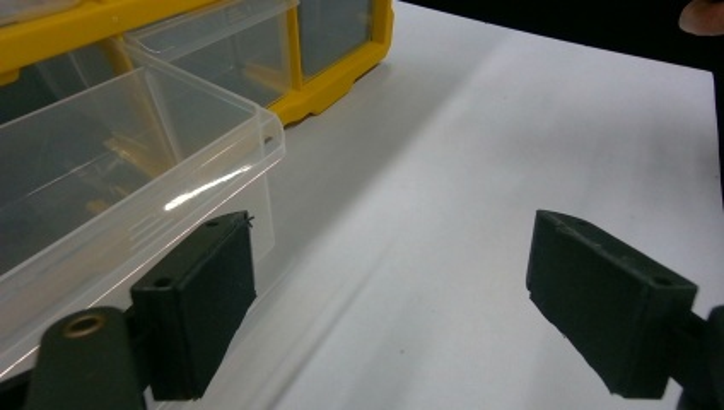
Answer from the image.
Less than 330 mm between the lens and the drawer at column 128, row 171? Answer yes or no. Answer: yes
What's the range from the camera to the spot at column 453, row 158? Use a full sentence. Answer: The estimated depth of the spot at column 453, row 158 from the camera is 287 mm.
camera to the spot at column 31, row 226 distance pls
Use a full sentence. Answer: The spot at column 31, row 226 has a depth from the camera of 171 mm.
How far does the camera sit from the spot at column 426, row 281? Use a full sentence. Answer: Relative to the camera, the spot at column 426, row 281 sits at a depth of 210 mm.
